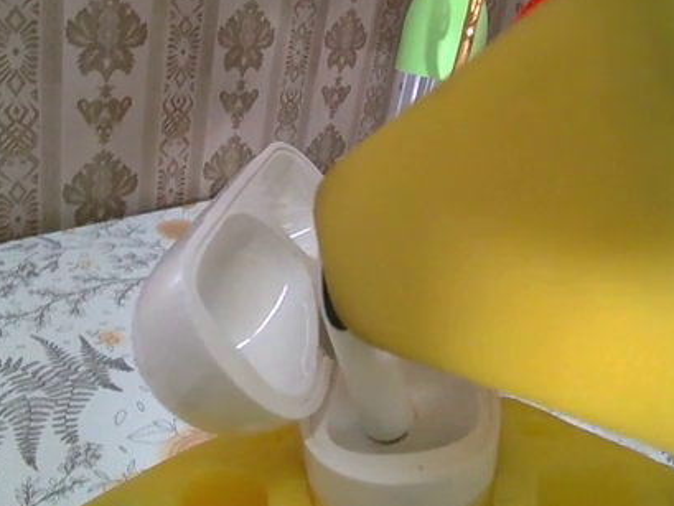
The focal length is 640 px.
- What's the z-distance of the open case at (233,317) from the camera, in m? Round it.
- 0.07 meters
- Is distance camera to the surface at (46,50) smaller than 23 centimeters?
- no
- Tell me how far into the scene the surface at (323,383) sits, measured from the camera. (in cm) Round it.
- 7 centimeters
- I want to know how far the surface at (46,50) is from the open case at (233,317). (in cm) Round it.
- 50 centimeters
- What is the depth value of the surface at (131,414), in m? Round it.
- 0.39 meters
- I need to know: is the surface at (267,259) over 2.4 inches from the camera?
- yes
